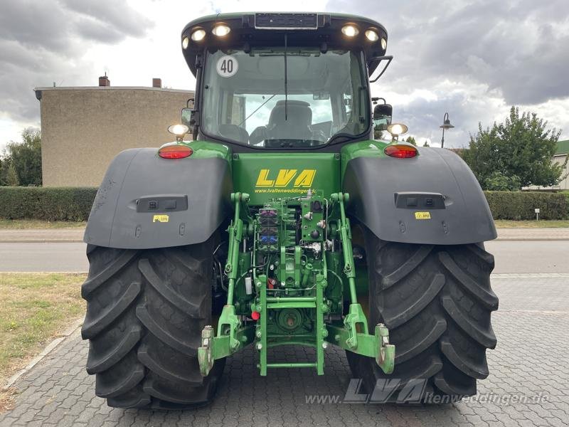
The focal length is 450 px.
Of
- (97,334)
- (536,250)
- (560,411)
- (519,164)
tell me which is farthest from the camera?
(519,164)

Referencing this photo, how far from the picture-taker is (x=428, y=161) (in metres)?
3.18

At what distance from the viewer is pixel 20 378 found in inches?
149

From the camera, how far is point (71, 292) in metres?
6.93

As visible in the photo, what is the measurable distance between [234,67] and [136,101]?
25.4 meters

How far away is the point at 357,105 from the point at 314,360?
2.40m

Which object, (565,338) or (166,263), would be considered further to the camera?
(565,338)

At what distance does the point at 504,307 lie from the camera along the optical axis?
6801mm

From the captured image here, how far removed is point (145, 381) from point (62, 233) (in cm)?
1623

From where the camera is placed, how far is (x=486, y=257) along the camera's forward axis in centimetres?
289

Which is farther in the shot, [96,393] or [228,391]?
[228,391]

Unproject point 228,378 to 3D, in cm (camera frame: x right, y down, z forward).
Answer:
(-46, 137, 375)

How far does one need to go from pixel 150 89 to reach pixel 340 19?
2570 cm

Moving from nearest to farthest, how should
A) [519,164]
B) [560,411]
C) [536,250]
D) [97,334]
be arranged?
[97,334] → [560,411] → [536,250] → [519,164]

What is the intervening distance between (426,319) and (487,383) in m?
1.55

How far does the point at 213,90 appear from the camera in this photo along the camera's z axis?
12.7 ft

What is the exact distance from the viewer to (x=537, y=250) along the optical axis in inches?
538

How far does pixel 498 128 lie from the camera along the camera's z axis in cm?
2603

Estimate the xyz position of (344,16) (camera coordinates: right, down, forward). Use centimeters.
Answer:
(48, -158, 362)

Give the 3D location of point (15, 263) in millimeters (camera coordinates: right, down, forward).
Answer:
(-6456, 1203, 10828)

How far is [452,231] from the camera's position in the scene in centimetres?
276

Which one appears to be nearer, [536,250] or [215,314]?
[215,314]

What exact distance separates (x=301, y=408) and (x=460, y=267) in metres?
1.50
